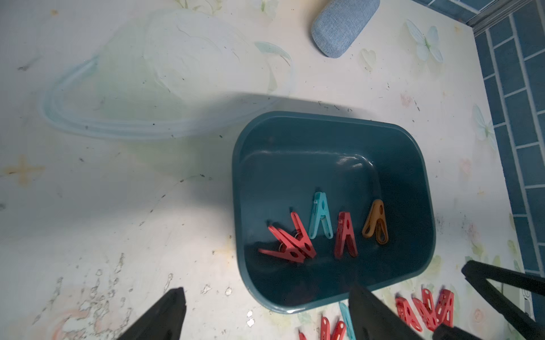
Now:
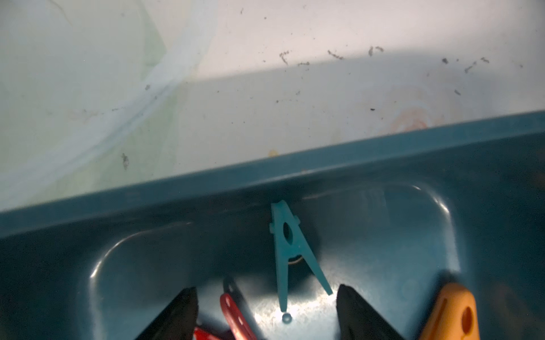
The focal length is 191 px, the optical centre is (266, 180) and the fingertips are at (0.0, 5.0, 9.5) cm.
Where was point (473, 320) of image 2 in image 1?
[383, 209]
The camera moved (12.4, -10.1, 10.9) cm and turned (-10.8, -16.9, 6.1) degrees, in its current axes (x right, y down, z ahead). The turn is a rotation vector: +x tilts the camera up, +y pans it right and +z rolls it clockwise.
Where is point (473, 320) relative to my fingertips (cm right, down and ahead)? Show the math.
Match in image 1: (383, 209)
Lens distortion: small
Corrected for the turn = (383, 209) rotated by (10.8, 16.9, -6.1) degrees = (481, 156)
Parallax in y = 156 - 320 = -164 px
Pixels from centre = 156 - 180 = -24 px
Depth = (focal length * move down - pixels from centre * move ahead) / parallax = (191 * (-10.1) - (-24) * 10.9) / (-164) = (-1929.1 - (-261.6)) / (-164) = -1667.5 / (-164) = 10.2 cm
Right of the camera ≈ 11.1 cm
Down from the camera ≈ 6.9 cm
Offset = (right, down, depth) - fingertips = (11.1, 6.9, 10.2) - (0.0, 5.0, 9.5) = (11.1, 1.9, 0.7) cm
Between the fingers? no
